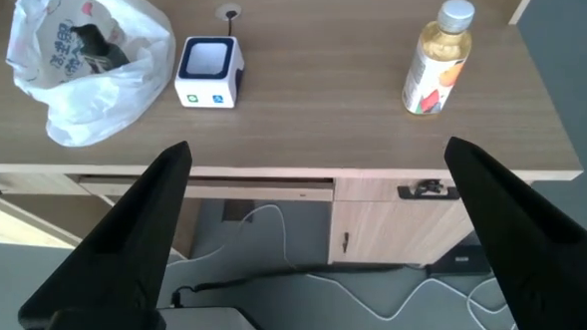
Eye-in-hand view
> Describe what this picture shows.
A gripper with two black fingers is held over a wooden desk that has a white plastic bag, a small white device and a bottle of yellowish drink on it, with a cabinet and loose white cables below.
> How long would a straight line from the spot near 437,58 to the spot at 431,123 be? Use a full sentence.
Going straight from the spot near 437,58 to the spot at 431,123 covers 13.0 cm.
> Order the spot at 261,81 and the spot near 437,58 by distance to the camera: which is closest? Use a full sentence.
The nearer to the camera, of the spot at 261,81 and the spot near 437,58, is the spot near 437,58.
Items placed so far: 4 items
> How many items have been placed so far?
4 items
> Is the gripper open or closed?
The gripper is open, with its two black fingers spread wide apart.
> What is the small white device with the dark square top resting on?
On the wooden desk
